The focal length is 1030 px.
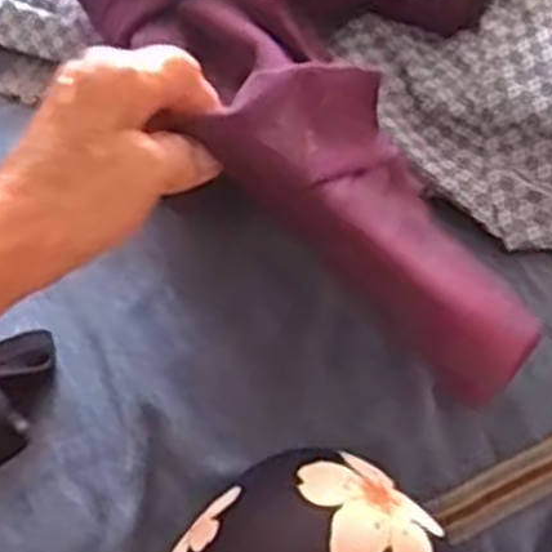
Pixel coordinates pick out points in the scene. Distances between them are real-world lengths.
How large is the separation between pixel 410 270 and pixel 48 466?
0.194 metres

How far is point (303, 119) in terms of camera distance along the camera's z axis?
0.428m

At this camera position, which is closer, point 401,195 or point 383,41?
point 401,195

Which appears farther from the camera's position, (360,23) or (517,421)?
(360,23)

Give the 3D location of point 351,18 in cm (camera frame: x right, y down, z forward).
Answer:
(4.4, -15.0, 60.2)

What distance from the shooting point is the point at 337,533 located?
364mm

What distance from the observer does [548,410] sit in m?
0.518

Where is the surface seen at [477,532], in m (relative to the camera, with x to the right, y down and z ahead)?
(0.098, 0.126, 0.513)

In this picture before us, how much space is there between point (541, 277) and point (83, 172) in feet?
0.906

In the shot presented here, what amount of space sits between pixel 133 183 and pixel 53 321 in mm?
185

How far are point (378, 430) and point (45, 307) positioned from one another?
189 mm

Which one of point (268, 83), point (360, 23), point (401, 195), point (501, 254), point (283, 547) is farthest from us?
point (360, 23)

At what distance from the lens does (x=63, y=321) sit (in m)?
0.538

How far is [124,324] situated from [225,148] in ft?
0.494

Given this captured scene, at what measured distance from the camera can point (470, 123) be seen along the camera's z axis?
56.1cm

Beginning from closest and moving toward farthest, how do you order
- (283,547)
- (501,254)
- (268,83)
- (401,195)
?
(283,547) → (268,83) → (401,195) → (501,254)

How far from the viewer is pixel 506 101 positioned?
0.552 m

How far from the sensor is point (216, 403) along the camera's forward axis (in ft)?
1.606

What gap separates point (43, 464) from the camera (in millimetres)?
483

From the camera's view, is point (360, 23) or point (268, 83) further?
point (360, 23)

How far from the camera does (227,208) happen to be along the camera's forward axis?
55.3 cm

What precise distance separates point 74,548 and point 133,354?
0.327 ft

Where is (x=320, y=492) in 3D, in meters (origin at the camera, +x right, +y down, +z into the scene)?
(0.016, 0.079, 0.377)
